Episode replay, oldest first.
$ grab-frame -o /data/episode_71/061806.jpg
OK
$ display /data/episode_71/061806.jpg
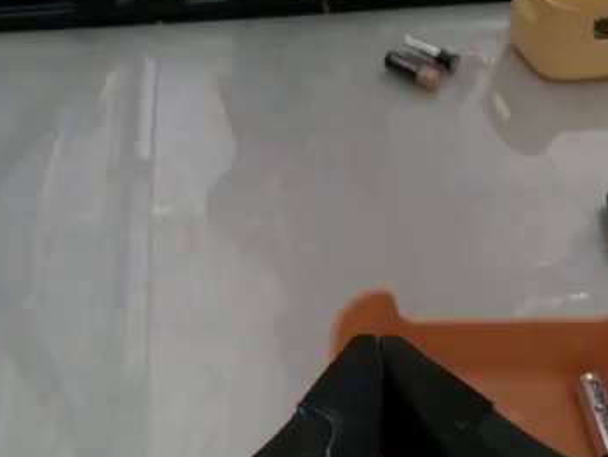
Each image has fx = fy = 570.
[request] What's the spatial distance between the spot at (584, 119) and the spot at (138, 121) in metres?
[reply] 0.323 m
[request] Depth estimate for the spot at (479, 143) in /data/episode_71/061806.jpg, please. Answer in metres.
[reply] 0.391 m
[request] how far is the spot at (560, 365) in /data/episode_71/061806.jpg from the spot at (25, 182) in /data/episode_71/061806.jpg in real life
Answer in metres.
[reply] 0.331 m
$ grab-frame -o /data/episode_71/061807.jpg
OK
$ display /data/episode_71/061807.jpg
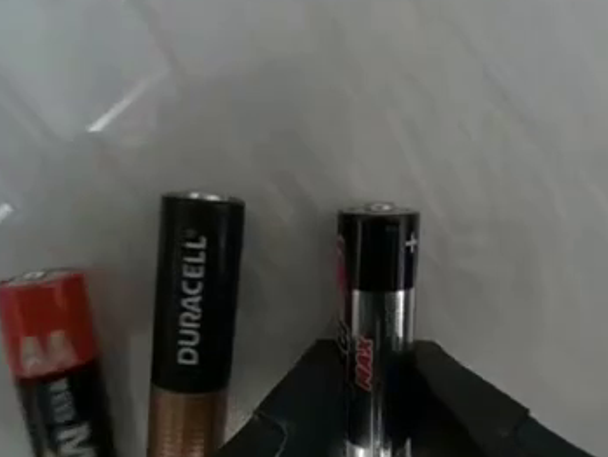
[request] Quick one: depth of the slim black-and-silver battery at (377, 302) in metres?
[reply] 0.092 m
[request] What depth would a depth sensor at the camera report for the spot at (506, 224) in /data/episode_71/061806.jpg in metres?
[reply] 0.334 m
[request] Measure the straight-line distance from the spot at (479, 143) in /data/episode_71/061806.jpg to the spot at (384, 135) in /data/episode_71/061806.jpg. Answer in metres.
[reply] 0.066 m
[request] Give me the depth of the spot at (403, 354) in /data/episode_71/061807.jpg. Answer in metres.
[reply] 0.093 m
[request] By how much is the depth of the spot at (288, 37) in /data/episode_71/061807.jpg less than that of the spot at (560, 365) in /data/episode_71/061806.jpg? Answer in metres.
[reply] 0.140 m
